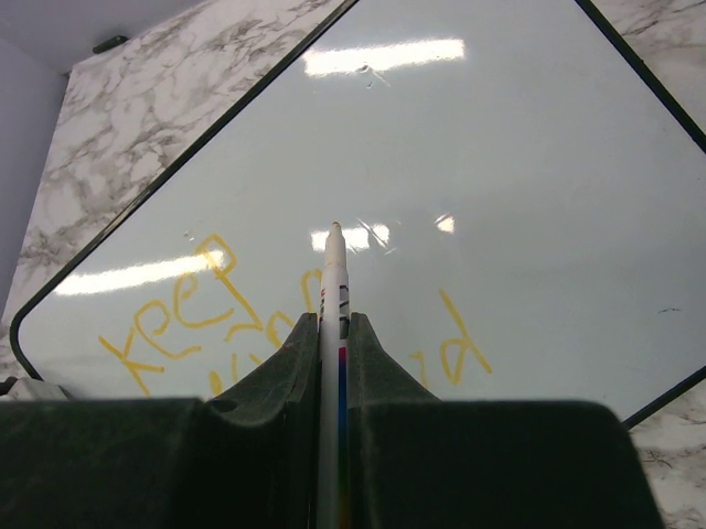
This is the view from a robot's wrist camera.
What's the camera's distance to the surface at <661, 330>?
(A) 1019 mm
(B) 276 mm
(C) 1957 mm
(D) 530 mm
(B) 276 mm
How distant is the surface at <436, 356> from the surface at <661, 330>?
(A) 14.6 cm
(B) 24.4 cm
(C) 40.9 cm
(A) 14.6 cm
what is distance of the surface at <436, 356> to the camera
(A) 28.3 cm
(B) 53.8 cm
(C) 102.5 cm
(A) 28.3 cm
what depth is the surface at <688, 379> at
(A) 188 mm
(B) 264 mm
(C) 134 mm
(B) 264 mm
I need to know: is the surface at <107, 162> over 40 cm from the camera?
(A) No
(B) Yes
(B) Yes
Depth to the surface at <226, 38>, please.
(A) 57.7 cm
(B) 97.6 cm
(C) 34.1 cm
(A) 57.7 cm
